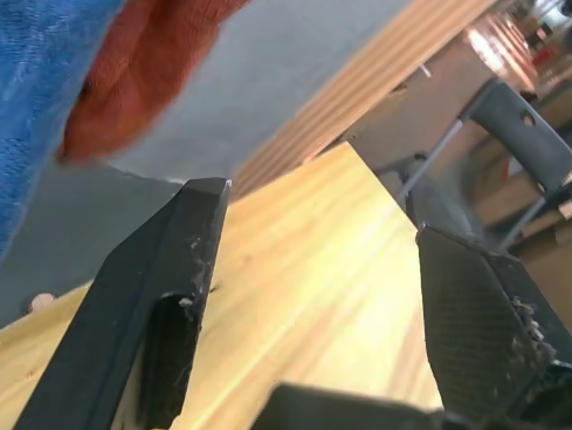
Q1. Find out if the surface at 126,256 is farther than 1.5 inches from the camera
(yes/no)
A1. Yes

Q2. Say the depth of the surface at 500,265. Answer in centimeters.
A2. 7.8 centimeters

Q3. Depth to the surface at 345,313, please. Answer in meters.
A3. 0.397 meters

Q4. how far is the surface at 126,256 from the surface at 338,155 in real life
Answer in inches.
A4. 19.3 inches

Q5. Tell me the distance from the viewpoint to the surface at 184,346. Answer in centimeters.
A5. 6.5 centimeters

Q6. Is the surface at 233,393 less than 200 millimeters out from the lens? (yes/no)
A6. No

